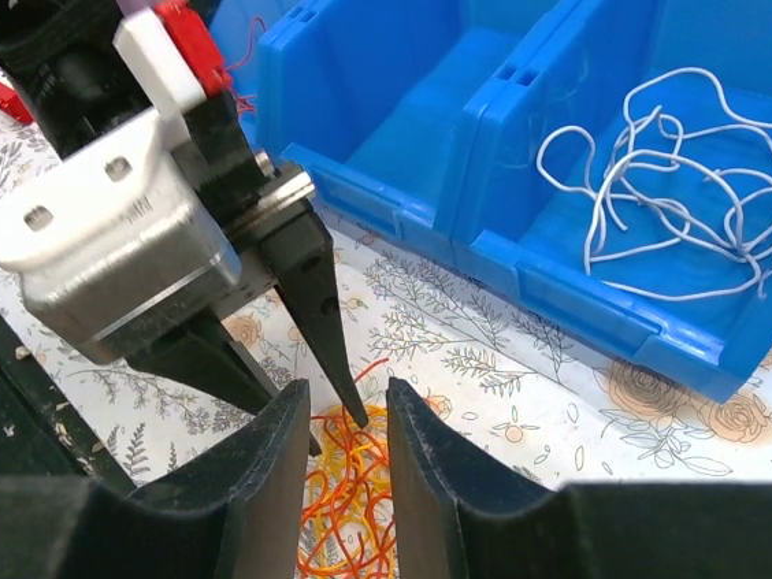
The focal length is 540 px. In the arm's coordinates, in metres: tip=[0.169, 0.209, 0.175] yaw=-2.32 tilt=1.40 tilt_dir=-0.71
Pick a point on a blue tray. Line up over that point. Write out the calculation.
Blue tray: at (416, 99)
Where the gripper would land: (431, 509)
Offset right in the picture ~ 0.014 m (measured parallel to the ground, though from here the point appears left of the landing spot)
Offset up in the picture ~ 0.314 m
Picture right, in the arm's axes = (cos(yaw), sin(yaw)) = (cos(-2.32), sin(-2.32)) = (-0.681, -0.732)
Picture up, in the arm's axes = (-sin(yaw), cos(yaw)) = (0.732, -0.681)
Move = offset right * picture right + offset up * picture up = 0.014 * (-0.681, -0.732) + 0.314 * (0.732, -0.681) = (0.220, -0.224) m
New position = tip + move = (0.169, 0.209) + (0.220, -0.224) = (0.389, -0.015) m
Length of the move = sqrt(0.220**2 + (-0.224)**2) = 0.314 m
Lined up already (within 0.02 m)? 0.314 >= 0.02, so no
